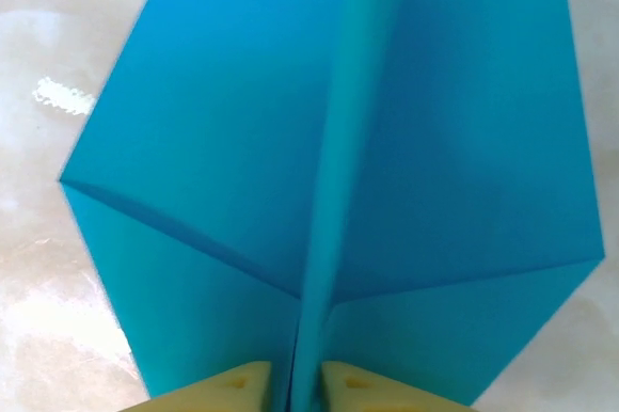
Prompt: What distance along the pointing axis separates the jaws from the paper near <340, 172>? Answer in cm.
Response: 3.1 cm

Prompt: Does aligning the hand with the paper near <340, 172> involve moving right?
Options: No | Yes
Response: Yes

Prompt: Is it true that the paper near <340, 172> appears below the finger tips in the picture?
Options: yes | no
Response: no

